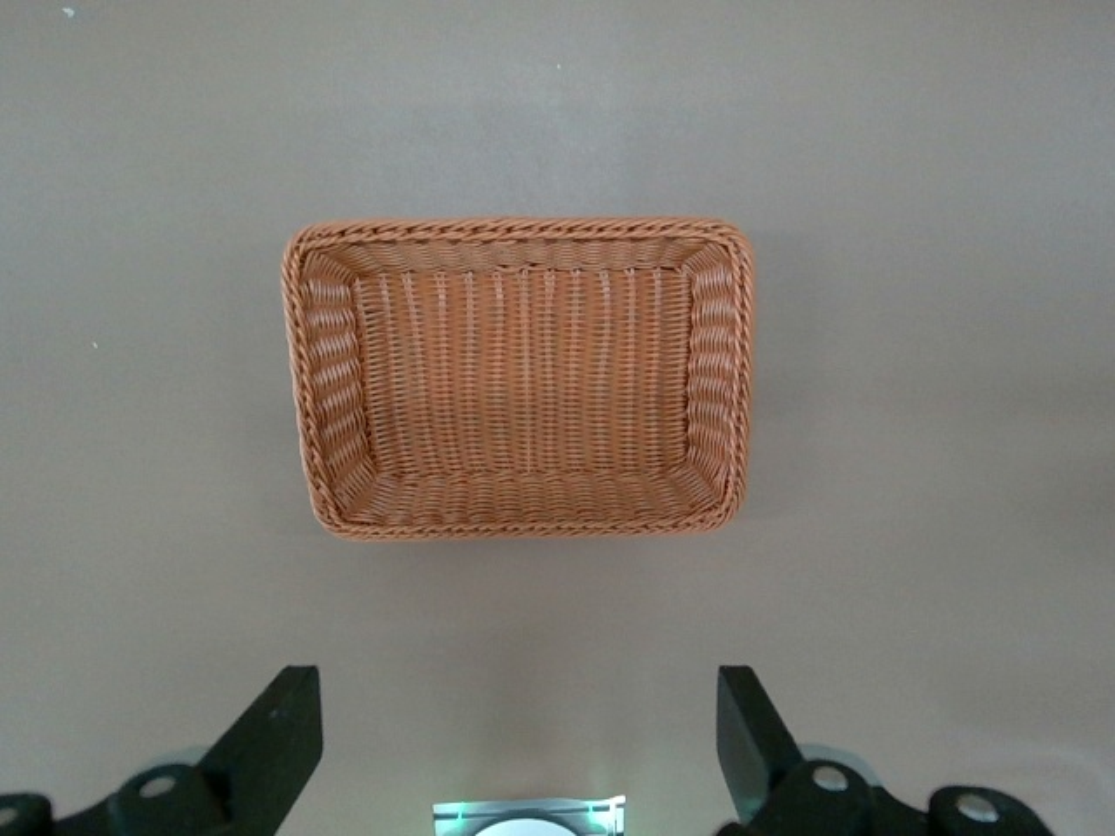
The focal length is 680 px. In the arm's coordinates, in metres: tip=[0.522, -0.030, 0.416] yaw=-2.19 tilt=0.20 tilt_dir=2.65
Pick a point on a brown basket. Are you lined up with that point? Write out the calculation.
Brown basket: pixel (509, 375)
Spot straight below the gripper: (537, 361)
Error right in the picture ≈ -0.023 m
Error up in the picture ≈ -0.010 m
Picture right, in the arm's axes = (cos(yaw), sin(yaw)) = (cos(-2.19), sin(-2.19)) = (-0.580, -0.814)
Picture up, in the arm's axes = (-sin(yaw), cos(yaw)) = (0.814, -0.580)
Move = error right × picture right + error up × picture up = -0.023 × (-0.580, -0.814) + (-0.010) × (0.814, -0.580) = (0.005, 0.025) m
Target = tip + move = (0.522, -0.030) + (0.005, 0.025) = (0.527, -0.005) m
Length of the move = √(0.005² + 0.025²) = 0.025 m
Lined up (within 0.02 m)? 0.025 ≥ 0.02, so no
